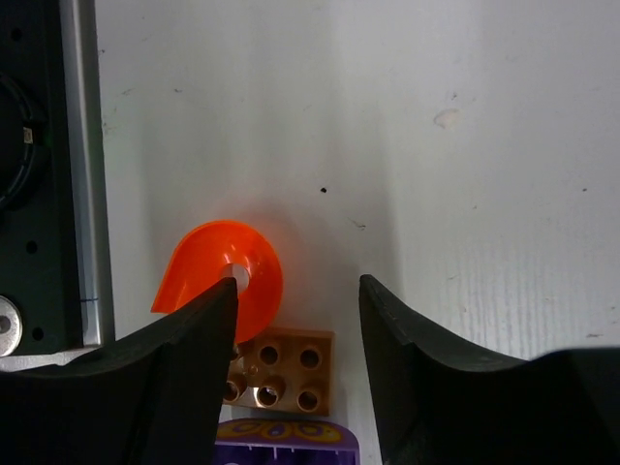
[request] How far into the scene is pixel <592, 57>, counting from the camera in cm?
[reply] 13.9
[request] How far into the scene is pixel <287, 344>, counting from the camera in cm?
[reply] 15.0
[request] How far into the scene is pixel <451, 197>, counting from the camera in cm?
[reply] 14.9
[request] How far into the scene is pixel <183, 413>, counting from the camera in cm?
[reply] 8.8
